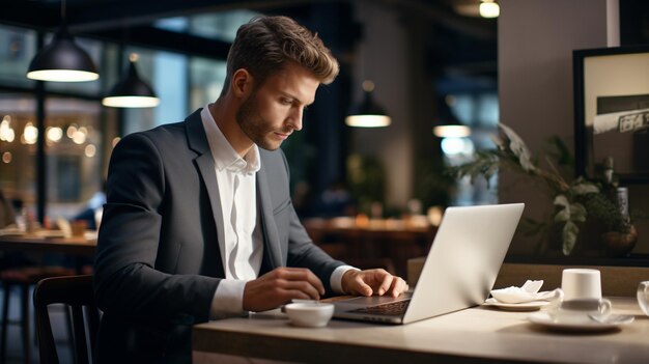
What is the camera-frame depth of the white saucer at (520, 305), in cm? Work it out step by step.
Edge pixels: (484, 303), (544, 306)
True size across the view ~ 17.6 cm
Size in the image = sqrt((544 - 484)**2 + (306 - 303)**2) = 60 px
Focal length ~ 790 px
Distance = focal length * true size / size in the image = 790 * 17.6 / 60 = 231.7 cm
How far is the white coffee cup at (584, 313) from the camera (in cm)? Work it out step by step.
Edge pixels: (549, 310), (611, 310)
True size across the view ~ 15.4 cm
Size in the image = 611 - 549 = 62 px
Distance = focal length * true size / size in the image = 790 * 15.4 / 62 = 196.2 cm
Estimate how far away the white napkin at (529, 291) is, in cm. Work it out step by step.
Edge pixels: (491, 295), (560, 290)
True size across the view ~ 20.2 cm
Size in the image = sqrt((560 - 491)**2 + (295 - 290)**2) = 69 px
Distance = focal length * true size / size in the image = 790 * 20.2 / 69 = 231.3 cm
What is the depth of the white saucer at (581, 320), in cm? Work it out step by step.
Edge pixels: (527, 318), (632, 322)
True size across the view ~ 24.9 cm
Size in the image = sqrt((632 - 527)**2 + (322 - 318)**2) = 105 px
Distance = focal length * true size / size in the image = 790 * 24.9 / 105 = 187.3 cm
